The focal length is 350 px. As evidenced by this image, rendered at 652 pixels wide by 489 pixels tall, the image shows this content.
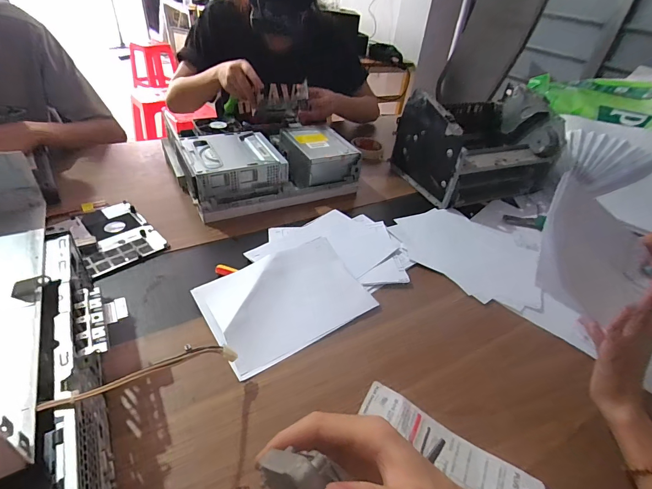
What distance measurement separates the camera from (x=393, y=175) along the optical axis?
2.824ft

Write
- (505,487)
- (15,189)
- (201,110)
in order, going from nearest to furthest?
(505,487), (15,189), (201,110)

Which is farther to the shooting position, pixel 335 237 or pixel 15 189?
pixel 335 237

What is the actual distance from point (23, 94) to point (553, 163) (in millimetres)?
1338

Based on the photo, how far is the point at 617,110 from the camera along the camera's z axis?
107.0 centimetres

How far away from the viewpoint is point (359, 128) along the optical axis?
1.162 meters

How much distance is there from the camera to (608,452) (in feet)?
1.235

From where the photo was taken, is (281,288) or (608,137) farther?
(608,137)

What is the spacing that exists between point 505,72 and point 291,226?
1662 millimetres

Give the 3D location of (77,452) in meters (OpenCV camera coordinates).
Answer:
(-0.171, 0.144, 0.241)

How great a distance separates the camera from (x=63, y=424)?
251 millimetres

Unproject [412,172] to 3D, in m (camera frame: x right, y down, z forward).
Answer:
(0.203, -0.168, 0.817)

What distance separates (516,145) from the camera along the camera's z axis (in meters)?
0.907

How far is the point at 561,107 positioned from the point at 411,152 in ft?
2.441

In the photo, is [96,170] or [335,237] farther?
[96,170]

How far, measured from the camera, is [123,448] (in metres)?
0.329

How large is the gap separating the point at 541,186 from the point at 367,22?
2216 millimetres

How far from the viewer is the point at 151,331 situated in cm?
43.6

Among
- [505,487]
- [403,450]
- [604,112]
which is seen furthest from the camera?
[604,112]

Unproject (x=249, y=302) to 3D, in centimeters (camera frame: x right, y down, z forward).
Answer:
(-10.0, 7.5, 45.4)

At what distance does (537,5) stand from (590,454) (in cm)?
192.5

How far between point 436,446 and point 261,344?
22.0cm

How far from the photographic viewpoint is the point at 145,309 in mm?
458
